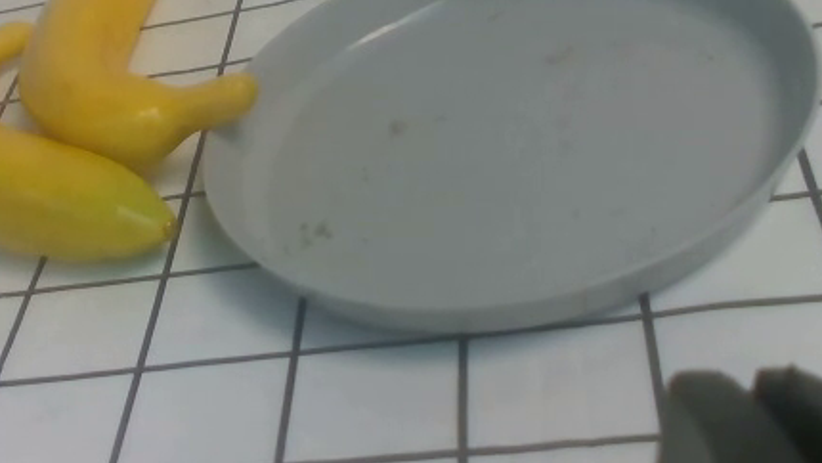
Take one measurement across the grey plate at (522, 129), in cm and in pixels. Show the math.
Physical size ≈ 18.5 cm
Edge pixels: (206, 195), (819, 72)
Size in pixels = √((819 − 206)² + (195 − 72)²) = 625 px
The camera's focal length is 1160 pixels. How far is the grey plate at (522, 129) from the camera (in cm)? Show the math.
Depth = focal length × physical size / size in pixels = 1160 × 18.5 / 625 = 34.3 cm
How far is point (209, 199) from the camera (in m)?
0.368
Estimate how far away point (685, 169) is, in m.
0.338
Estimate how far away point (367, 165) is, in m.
0.386
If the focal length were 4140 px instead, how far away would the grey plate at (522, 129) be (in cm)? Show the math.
Depth = focal length × physical size / size in pixels = 4140 × 18.5 / 625 = 122.5 cm
